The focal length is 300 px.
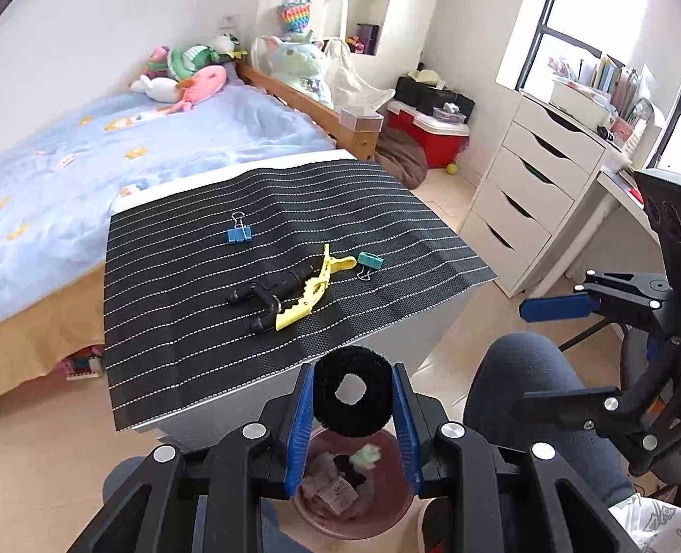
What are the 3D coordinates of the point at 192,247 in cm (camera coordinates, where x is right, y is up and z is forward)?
(-16.2, 3.4, 30.3)

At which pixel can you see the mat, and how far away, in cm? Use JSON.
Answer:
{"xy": [202, 263], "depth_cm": 29.1}

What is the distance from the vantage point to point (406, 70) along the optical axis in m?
1.465

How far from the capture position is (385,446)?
1.570ft

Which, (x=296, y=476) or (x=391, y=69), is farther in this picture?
(x=391, y=69)

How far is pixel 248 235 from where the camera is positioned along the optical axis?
319mm

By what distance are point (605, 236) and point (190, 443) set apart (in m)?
1.572

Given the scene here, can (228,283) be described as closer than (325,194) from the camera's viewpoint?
Yes

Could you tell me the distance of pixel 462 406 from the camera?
2.355 ft

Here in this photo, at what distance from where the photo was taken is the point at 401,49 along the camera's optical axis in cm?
133.7

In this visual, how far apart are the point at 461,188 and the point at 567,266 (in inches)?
33.69

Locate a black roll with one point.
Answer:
(352,395)

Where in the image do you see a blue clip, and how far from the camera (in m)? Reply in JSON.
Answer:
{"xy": [240, 234], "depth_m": 0.317}

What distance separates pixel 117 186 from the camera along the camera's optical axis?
0.476 metres

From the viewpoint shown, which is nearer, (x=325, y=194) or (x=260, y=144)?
(x=325, y=194)

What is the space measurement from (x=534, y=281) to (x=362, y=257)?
1012 millimetres

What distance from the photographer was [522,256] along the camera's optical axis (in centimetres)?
93.7

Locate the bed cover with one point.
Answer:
(80,164)

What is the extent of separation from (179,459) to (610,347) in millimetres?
1577

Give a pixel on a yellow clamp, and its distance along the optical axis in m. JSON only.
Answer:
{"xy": [313, 289], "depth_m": 0.266}

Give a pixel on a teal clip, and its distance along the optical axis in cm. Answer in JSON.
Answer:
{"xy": [370, 260], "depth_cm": 31.2}

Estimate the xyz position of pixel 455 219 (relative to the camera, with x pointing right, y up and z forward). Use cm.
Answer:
(53.2, 27.2, 132.9)

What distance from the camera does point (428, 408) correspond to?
8.6 centimetres
